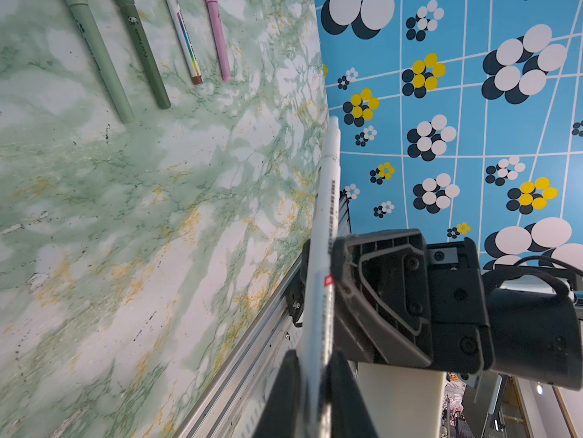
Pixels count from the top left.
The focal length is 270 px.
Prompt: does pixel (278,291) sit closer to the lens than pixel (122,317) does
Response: No.

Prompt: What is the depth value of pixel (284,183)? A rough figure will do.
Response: 49 cm.

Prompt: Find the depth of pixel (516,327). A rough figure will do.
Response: 17 cm.

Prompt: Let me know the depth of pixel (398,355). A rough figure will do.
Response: 13 cm.

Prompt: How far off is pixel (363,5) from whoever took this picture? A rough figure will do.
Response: 61 cm.

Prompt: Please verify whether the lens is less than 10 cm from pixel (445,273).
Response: No.

